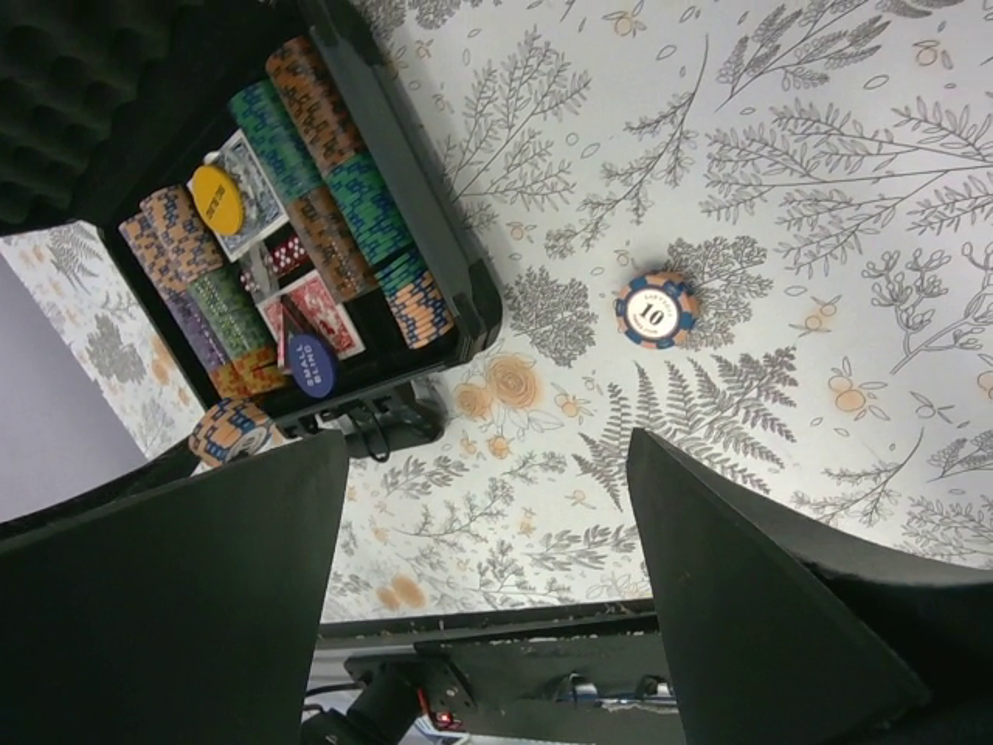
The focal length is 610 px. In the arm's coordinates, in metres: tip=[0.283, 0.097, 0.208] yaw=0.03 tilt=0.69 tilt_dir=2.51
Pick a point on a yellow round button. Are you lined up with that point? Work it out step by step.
Yellow round button: pixel (214, 190)
Spot straight below the gripper: (706, 250)
Gap right in the image ≈ -0.321 m
Gap up in the image ≈ 0.005 m
Image right, in the arm's axes = (cos(yaw), sin(yaw)) = (cos(0.03), sin(0.03)) = (1.000, 0.030)
Image up, in the arm's axes = (-sin(yaw), cos(yaw)) = (-0.030, 1.000)
Move = gap right × image right + gap up × image up = -0.321 × (1.000, 0.030) + 0.005 × (-0.030, 1.000) = (-0.321, -0.005) m
Goal = tip + move = (0.283, 0.097) + (-0.321, -0.005) = (-0.038, 0.092) m
Distance to move = √((-0.321)² + (-0.005)²) = 0.321 m
Lined up (within 0.02 m)? 0.321 ≥ 0.02, so no
